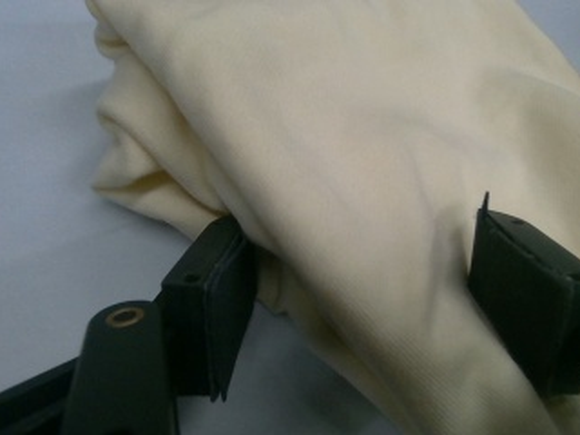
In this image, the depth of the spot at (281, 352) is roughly 10.2 cm.
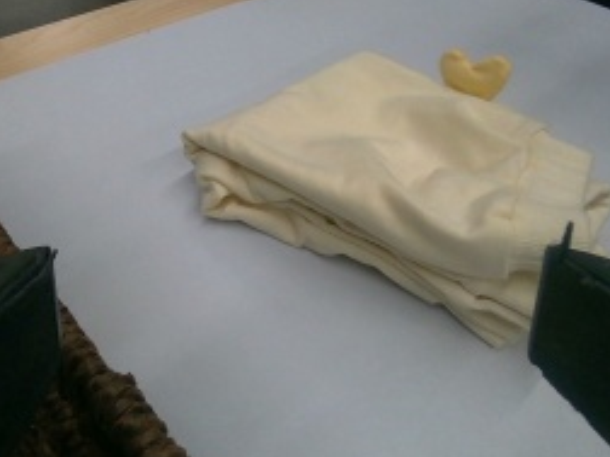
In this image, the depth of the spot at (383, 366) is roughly 23.6 cm.
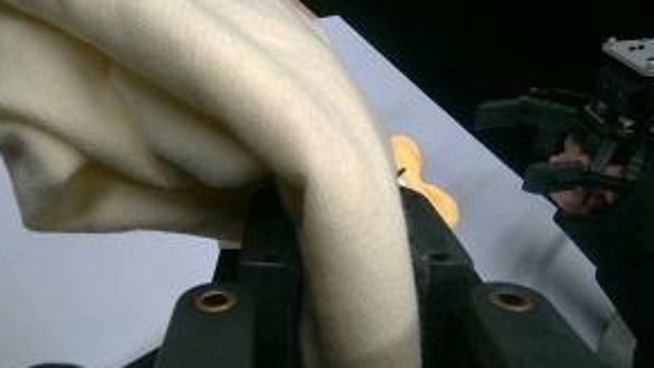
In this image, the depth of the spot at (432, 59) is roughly 124.6 cm.
